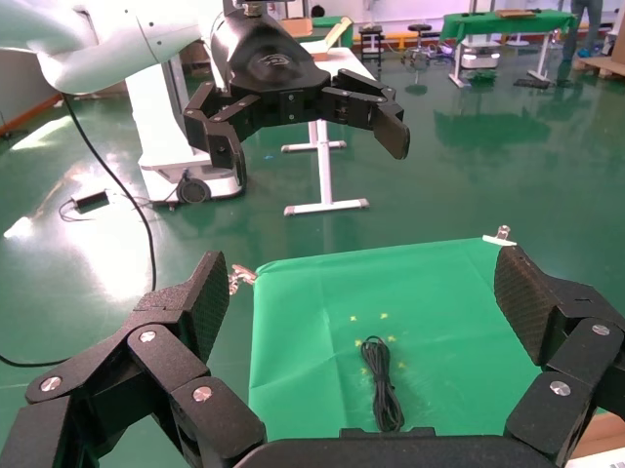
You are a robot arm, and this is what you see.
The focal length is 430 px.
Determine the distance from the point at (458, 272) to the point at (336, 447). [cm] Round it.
The direct distance between the point at (458, 272) and the point at (336, 447) works out to 87cm.
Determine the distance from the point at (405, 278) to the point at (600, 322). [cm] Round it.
The direct distance between the point at (405, 278) and the point at (600, 322) works out to 79cm.
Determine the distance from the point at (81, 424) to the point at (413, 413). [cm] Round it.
The direct distance between the point at (81, 424) and the point at (413, 413) works out to 61cm.
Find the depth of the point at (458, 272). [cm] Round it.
The camera is separated from the point at (458, 272) by 88cm.
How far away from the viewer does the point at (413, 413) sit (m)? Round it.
Looking through the camera, the point at (413, 413) is about 0.62m away.
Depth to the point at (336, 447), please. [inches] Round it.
Relative to the camera, the point at (336, 447) sits at a depth of 3in.
